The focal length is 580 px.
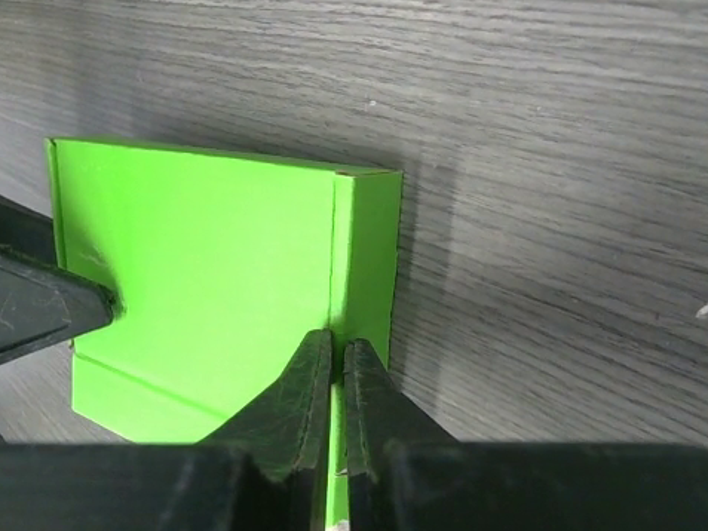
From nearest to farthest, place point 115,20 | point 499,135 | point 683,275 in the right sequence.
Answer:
point 683,275, point 499,135, point 115,20

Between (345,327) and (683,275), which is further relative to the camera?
(345,327)

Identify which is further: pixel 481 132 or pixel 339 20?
pixel 339 20

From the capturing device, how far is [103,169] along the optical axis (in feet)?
0.613

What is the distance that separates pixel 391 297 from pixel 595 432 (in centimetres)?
6.1

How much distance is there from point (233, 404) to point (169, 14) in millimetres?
140

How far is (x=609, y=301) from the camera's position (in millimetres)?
124

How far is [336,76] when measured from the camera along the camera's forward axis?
0.163m

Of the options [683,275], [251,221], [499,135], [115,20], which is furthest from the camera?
[115,20]

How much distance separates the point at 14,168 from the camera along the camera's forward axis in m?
0.329

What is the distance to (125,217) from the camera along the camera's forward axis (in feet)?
0.607

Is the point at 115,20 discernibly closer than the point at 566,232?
No

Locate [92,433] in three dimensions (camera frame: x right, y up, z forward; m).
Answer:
(-0.148, -0.096, 0.326)

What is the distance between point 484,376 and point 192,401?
93 millimetres

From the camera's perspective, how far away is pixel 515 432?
14.5 cm

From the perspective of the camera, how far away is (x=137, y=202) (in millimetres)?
180

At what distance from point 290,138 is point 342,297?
62 millimetres

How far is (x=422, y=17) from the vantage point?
0.465ft

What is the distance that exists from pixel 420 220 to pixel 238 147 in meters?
0.076

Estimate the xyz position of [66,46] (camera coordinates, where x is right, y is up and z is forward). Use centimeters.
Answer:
(-13.1, 10.0, 26.3)

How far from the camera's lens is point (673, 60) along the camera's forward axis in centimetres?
10.9

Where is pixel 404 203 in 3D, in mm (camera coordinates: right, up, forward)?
(13, 16, 155)

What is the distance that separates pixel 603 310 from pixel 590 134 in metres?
0.038
